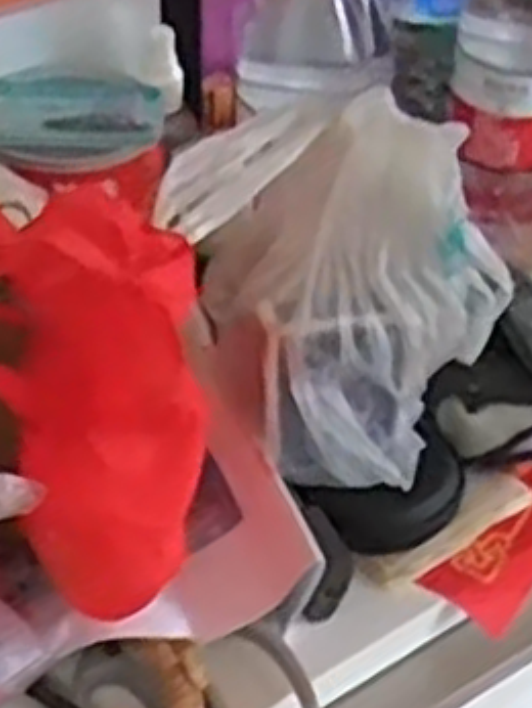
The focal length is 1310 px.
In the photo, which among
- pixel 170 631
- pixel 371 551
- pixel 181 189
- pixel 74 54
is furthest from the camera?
pixel 74 54

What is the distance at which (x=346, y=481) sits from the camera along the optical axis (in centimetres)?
55.7

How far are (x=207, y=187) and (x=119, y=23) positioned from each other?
23.4 centimetres

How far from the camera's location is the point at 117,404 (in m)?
0.411

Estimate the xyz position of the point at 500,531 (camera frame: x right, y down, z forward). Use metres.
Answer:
(0.108, 0.081, 0.595)

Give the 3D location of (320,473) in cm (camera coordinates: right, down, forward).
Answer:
(2.3, 5.1, 55.7)

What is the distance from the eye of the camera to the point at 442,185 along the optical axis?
1.636 feet

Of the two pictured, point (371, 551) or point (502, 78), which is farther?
point (502, 78)

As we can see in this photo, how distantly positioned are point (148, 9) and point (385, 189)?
0.224 metres

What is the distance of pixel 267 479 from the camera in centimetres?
54.2

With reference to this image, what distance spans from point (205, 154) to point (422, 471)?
18.1 cm

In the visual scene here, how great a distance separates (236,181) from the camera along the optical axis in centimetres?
48.5

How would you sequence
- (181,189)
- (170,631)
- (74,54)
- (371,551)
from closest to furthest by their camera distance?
(181,189) → (170,631) → (371,551) → (74,54)

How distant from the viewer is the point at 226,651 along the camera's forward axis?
0.548 meters

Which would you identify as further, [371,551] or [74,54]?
[74,54]

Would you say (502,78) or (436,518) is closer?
(436,518)

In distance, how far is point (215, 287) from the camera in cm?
59.6

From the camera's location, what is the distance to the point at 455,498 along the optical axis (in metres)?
0.586

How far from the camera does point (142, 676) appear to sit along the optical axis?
0.510 metres

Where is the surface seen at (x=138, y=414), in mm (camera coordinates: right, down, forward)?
(-40, 19, 411)

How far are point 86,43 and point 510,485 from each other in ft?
0.976

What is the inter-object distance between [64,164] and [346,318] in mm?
162

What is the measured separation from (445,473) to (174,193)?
0.194 meters
